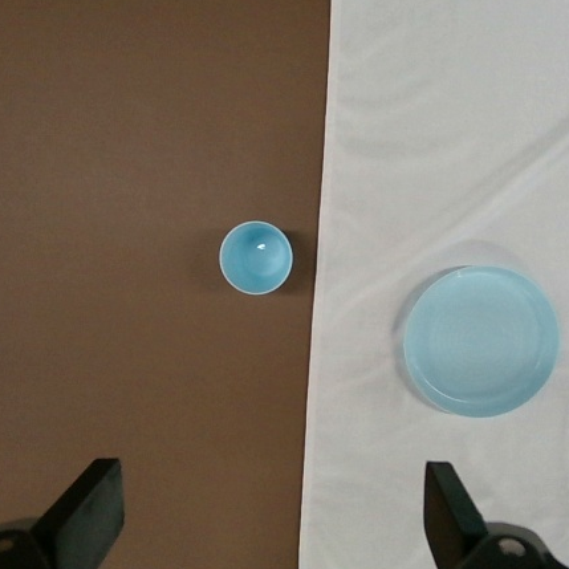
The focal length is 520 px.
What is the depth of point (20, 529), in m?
0.111
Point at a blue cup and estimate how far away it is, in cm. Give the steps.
Pixel: (255, 253)
Opposite edges: (229, 231), (281, 283)
Span in the image = √((281 - 229)² + (283 - 231)²) = 74 px
Real span ≈ 8.3 cm
Depth = focal length × real span / span in the image = 520 × 8.3 / 74 = 58.3 cm
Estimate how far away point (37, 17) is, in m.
0.591
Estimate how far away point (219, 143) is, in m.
0.606
